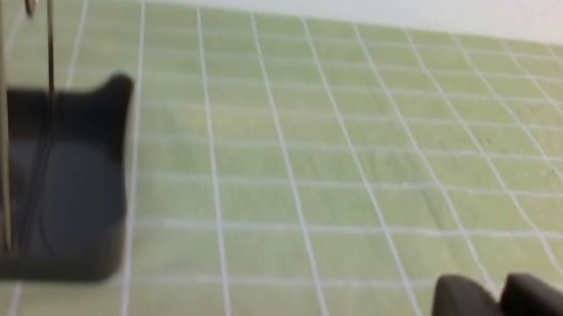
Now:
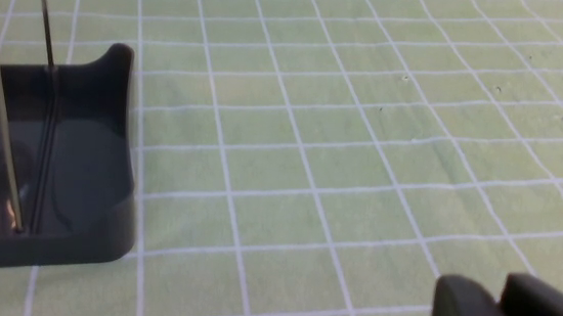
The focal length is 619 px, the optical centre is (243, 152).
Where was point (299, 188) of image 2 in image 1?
[288, 224]
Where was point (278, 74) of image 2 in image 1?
[274, 112]
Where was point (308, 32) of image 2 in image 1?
[305, 74]
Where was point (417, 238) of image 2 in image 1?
[402, 281]
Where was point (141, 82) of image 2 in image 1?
[139, 111]
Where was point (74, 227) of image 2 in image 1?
[62, 248]
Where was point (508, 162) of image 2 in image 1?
[494, 211]
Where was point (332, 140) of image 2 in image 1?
[323, 179]
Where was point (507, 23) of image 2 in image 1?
[498, 78]
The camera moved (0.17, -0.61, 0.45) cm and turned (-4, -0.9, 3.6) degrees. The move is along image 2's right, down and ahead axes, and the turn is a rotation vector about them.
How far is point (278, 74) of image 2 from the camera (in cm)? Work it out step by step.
Same point in image 1: (274, 112)
Lens distortion: small
With the camera's turn undone = (274, 112) rotated by (4, 0.9, -3.6) degrees = (280, 66)
Disparity in y = 66 - 74 = -8 px, too small to triangulate
Depth by eye ≈ 42.4 cm
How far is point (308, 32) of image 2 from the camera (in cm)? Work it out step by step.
Same point in image 1: (305, 74)
Lens distortion: small
With the camera's turn undone = (305, 74) rotated by (4, 0.9, -3.6) degrees = (309, 25)
Disparity in y = 25 - 32 = -7 px, too small to triangulate
Depth by eye ≈ 47.0 cm
